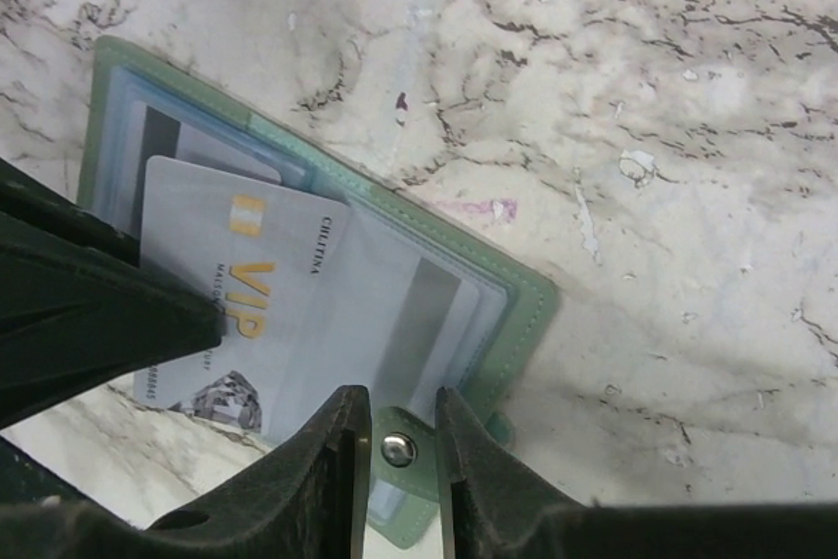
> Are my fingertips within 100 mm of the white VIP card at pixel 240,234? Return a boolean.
True
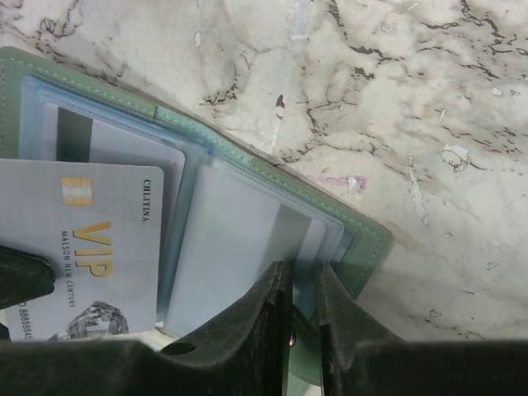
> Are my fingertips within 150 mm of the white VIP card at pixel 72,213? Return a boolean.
True
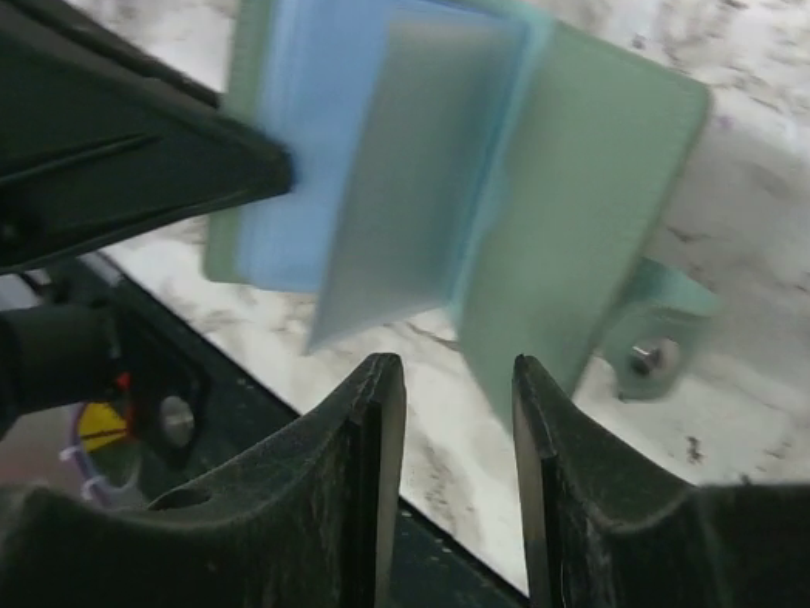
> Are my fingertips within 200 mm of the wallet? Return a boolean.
True
